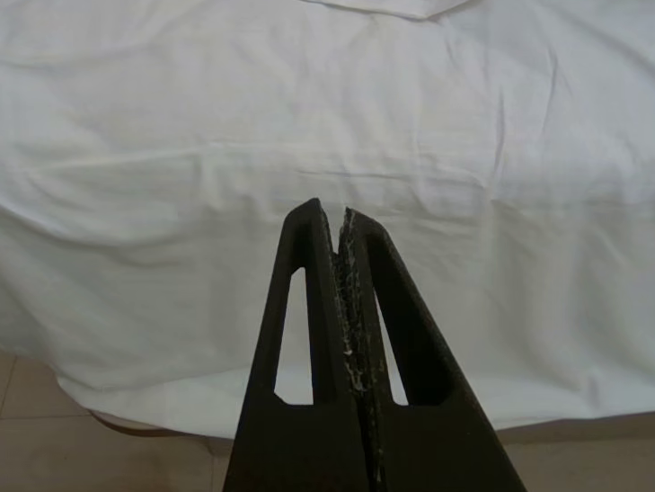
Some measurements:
Find out if point (208, 202) is farther than 20 inches from the camera Nope.
Distance, point (101, 168) to point (208, 202)? Tell me briefly. ~2.7 inches
Tell me if point (484, 15) is beyond 34 inches from the camera. Nope.
What's the distance from my viewpoint to point (85, 67)? Tell me briefly. It's roughly 14.0 inches from the lens.
Straight-line distance, point (85, 67) to point (484, 15)? Tell me briefly. Around 10.0 inches.
does the camera sit more than 30 inches from point (57, 222) Nope.
